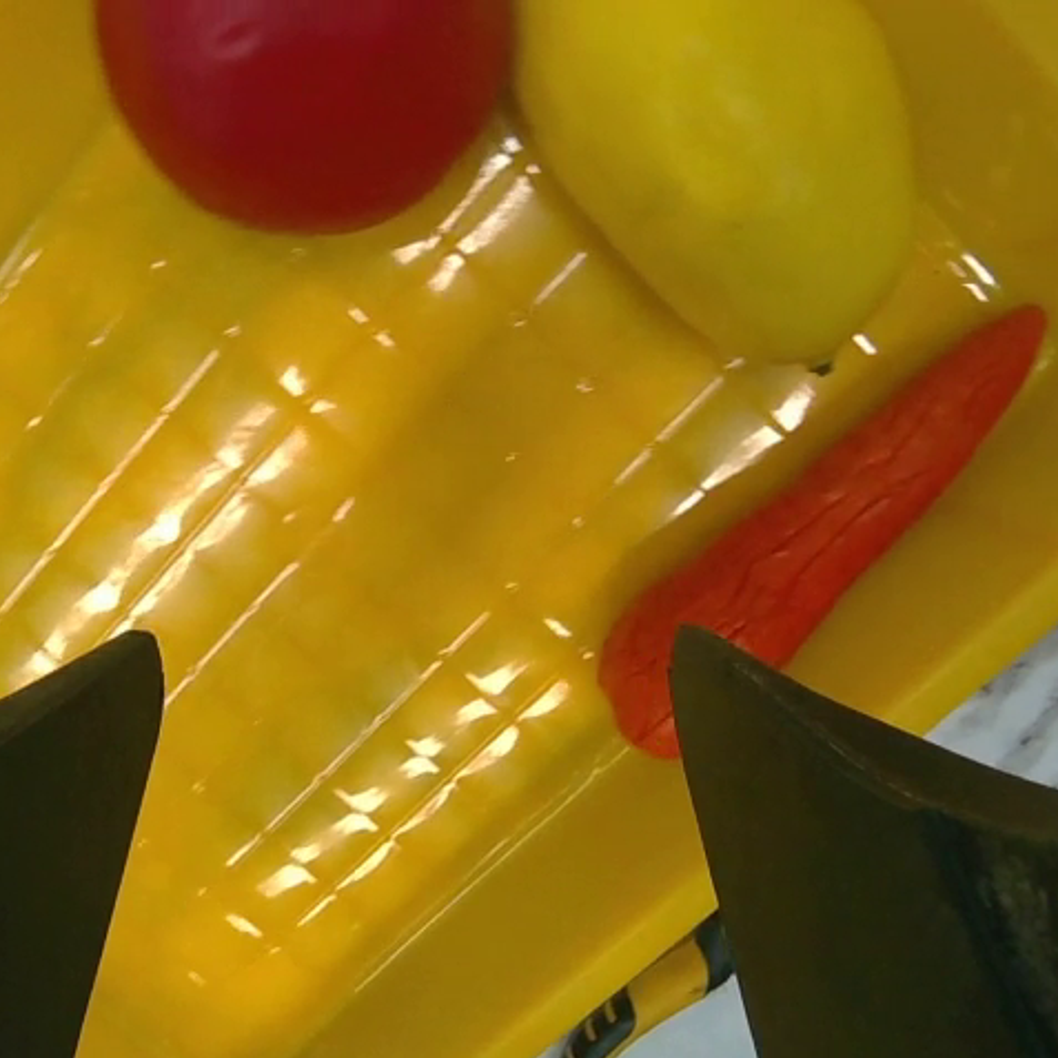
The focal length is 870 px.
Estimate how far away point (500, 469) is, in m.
0.234
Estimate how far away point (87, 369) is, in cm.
23.3
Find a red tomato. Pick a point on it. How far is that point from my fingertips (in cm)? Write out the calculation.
Where the fingertips would meet: at (413, 652), depth ≈ 14.9 cm
Red tomato: at (307, 116), depth ≈ 15.1 cm
Ahead = object depth - fingertip depth = 15.1 - 14.9 = 0.2 cm
Right of the fingertips ≈ -1.9 cm
Down from the fingertips ≈ -9.3 cm
Total distance = √(ahead² + right² + down²) = √(0.2² + (-1.9)² + (-9.3)²) = 9.5 cm
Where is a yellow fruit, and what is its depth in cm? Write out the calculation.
Location: (726, 134)
Edge pixels: (562, 181), (912, 181)
Size in the image = 912 - 562 = 350 px
Physical size ≈ 7.1 cm
Distance from the camera = focal length · physical size / size in the image = 870 · 7.1 / 350 = 17.6 cm
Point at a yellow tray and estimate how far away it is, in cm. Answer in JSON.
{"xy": [52, 409], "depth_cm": 23.6}
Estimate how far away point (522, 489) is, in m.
0.235
